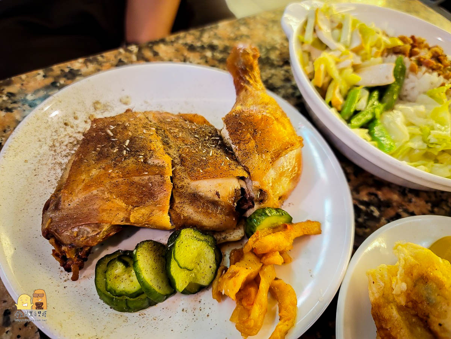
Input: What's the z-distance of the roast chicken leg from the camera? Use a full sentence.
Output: The roast chicken leg lies at roughly 0.269 m from the camera.
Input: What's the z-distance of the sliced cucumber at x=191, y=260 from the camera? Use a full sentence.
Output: The sliced cucumber at x=191, y=260 lies at roughly 0.233 m from the camera.
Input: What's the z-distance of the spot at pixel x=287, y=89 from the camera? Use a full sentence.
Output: The spot at pixel x=287, y=89 lies at roughly 0.377 m from the camera.
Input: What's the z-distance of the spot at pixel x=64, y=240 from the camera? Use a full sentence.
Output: The spot at pixel x=64, y=240 lies at roughly 0.235 m from the camera.
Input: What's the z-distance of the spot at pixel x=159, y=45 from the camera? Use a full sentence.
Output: The spot at pixel x=159, y=45 lies at roughly 0.384 m from the camera.
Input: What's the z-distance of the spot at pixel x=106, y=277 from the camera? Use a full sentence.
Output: The spot at pixel x=106, y=277 lies at roughly 0.232 m from the camera.
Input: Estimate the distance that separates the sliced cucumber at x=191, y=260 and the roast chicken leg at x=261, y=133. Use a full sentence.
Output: From the sliced cucumber at x=191, y=260 to the roast chicken leg at x=261, y=133 it is 0.103 m.
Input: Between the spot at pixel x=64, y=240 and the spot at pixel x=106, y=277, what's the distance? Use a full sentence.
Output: The distance separating the spot at pixel x=64, y=240 and the spot at pixel x=106, y=277 is roughly 0.036 m.
